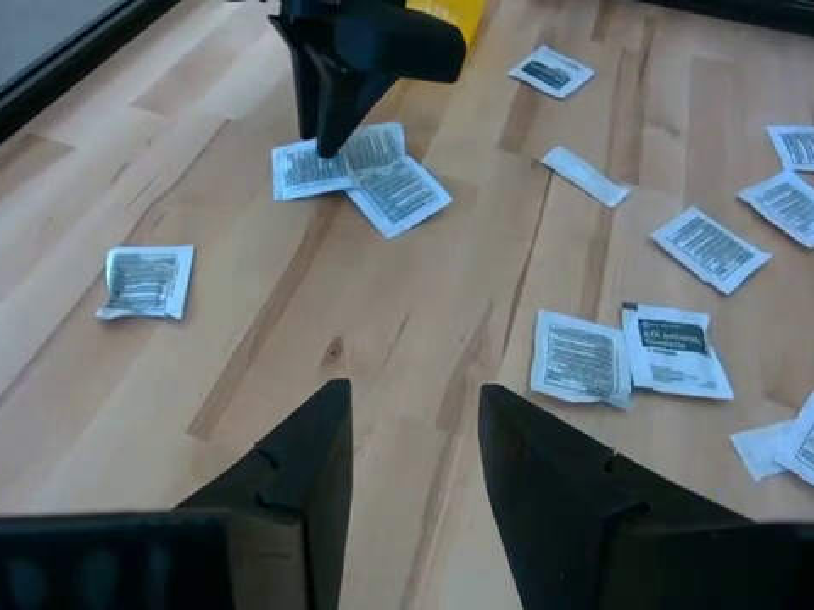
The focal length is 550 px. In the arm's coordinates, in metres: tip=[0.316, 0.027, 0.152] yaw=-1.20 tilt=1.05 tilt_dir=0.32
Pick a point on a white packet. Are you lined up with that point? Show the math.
White packet: at (670, 349)
Where the gripper would land if it went straight down: (371, 590)
Offset right in the image ≈ 0.159 m
Offset up in the image ≈ 0.117 m
Image right, in the arm's axes = (cos(yaw), sin(yaw)) = (cos(-1.20), sin(-1.20)) = (0.362, -0.932)
Image up, in the arm's axes = (-sin(yaw), cos(yaw)) = (0.932, 0.362)
Move = offset right × image right + offset up × image up = 0.159 × (0.362, -0.932) + 0.117 × (0.932, 0.362) = (0.167, -0.106) m
New position = tip + move = (0.316, 0.027) + (0.167, -0.106) = (0.483, -0.079) m
Length of the move = √(0.167² + (-0.106)²) = 0.198 m
Lined up (within 0.02 m)? 0.198 ≥ 0.02, so no
